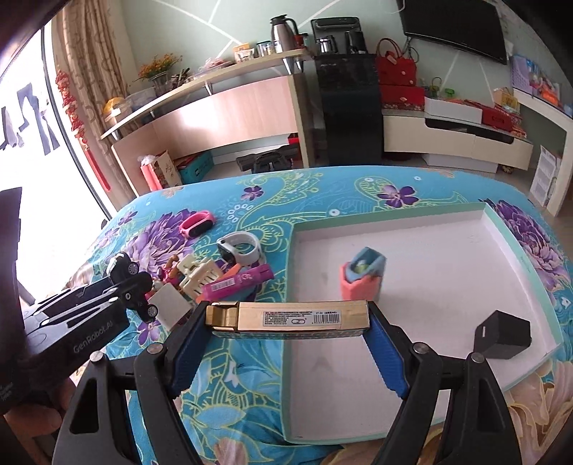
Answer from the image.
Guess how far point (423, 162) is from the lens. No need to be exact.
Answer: 1.17 meters
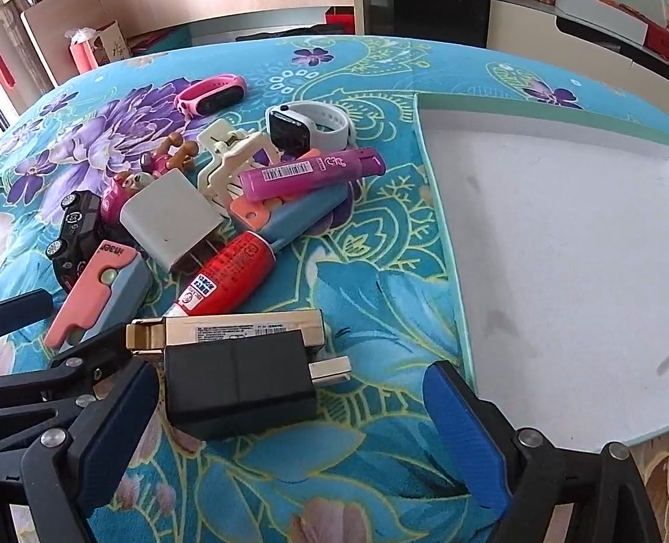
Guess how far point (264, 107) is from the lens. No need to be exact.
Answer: 0.27 meters
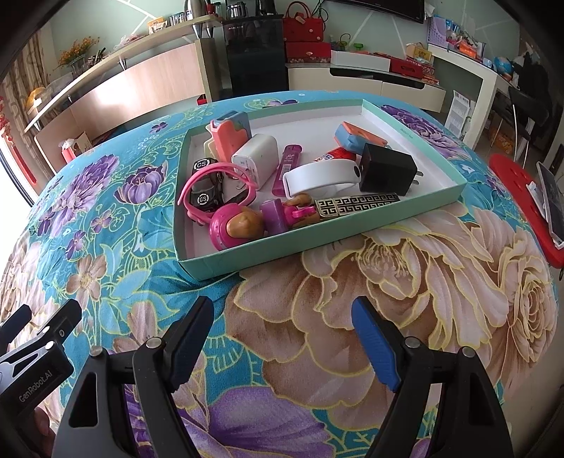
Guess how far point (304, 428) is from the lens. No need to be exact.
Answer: 0.09 meters
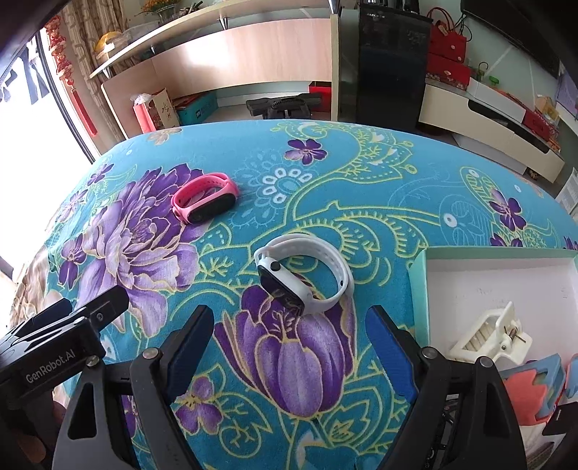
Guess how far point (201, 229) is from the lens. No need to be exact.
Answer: 0.18 meters
